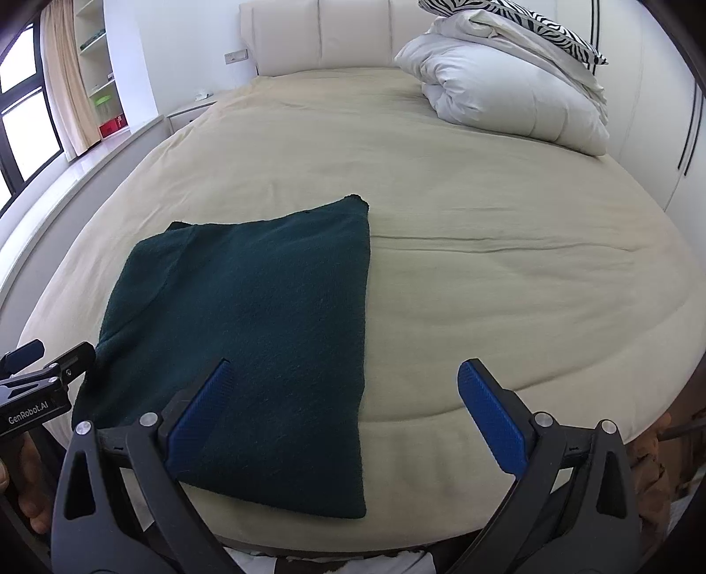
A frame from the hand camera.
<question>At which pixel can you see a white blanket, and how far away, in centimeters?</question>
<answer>(507, 88), 41.7 cm</answer>
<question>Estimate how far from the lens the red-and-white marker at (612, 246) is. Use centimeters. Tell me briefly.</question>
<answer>This photo doesn't show any red-and-white marker.</answer>
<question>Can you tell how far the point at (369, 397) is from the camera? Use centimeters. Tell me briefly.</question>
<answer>Roughly 17.4 cm from the viewpoint.</answer>
